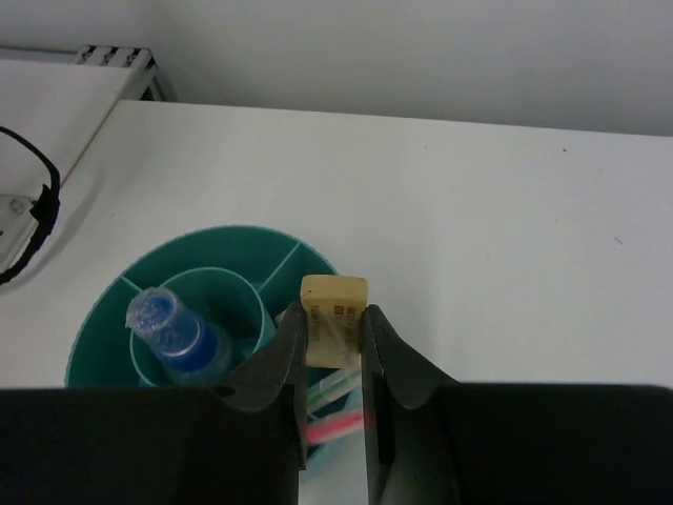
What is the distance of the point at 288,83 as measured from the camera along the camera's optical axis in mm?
536

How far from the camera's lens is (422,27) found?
454mm

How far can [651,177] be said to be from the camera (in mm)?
379

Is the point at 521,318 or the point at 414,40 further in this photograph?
the point at 414,40

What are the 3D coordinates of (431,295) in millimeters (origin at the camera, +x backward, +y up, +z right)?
(-324, -29, 68)

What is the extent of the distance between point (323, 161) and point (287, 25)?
0.192 metres

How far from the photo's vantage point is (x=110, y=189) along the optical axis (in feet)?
1.294

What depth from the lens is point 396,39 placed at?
469mm

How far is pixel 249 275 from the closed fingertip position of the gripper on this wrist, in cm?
13.4

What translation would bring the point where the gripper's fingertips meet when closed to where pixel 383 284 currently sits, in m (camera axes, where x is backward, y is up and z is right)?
(-0.182, 0.000, 0.034)

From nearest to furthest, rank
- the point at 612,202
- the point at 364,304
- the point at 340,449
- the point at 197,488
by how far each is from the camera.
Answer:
the point at 197,488 < the point at 364,304 < the point at 340,449 < the point at 612,202

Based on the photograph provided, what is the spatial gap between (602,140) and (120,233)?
1.528 ft

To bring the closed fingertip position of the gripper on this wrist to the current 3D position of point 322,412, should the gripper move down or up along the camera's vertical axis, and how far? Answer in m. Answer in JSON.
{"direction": "down", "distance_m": 0.048}

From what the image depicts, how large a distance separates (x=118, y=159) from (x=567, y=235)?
16.99 inches

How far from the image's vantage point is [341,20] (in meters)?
0.460

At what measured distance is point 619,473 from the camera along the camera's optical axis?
1.17 inches

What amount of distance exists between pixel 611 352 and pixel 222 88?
535 millimetres

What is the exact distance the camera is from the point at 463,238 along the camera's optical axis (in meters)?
0.351

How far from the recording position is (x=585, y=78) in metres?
0.474

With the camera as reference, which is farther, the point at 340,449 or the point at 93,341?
the point at 340,449

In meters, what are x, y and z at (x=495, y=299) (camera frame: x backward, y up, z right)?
(-0.320, -0.032, 0.118)

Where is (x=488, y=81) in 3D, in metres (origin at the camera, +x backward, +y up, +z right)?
(-0.494, 0.212, 0.174)

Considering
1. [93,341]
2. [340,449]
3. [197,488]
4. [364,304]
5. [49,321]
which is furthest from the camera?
[49,321]

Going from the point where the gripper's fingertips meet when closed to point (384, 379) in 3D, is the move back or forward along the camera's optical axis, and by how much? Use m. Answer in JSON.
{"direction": "back", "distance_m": 0.063}

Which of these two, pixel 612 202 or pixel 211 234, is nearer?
pixel 211 234

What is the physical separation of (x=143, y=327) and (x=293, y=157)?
289 mm

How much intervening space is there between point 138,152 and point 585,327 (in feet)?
1.436
